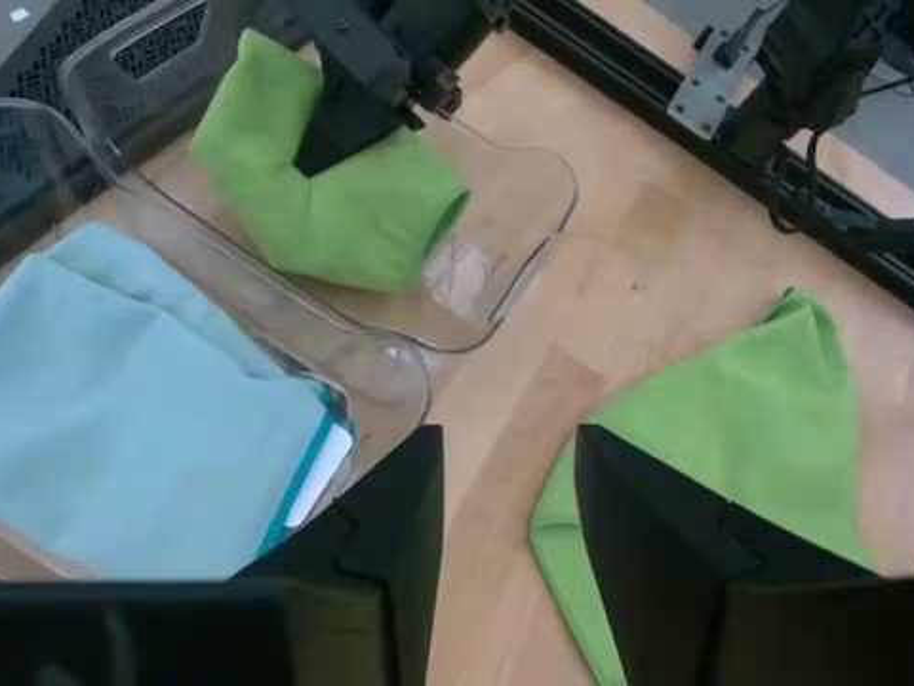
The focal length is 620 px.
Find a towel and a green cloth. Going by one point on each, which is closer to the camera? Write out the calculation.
Towel: at (94, 416), depth ≈ 29.0 cm
Green cloth: at (347, 227), depth ≈ 34.6 cm
Compare the depths: 29.0 < 34.6
Closer to the camera: towel
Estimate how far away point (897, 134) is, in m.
2.41
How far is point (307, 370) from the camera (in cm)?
37.7
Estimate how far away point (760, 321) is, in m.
0.53
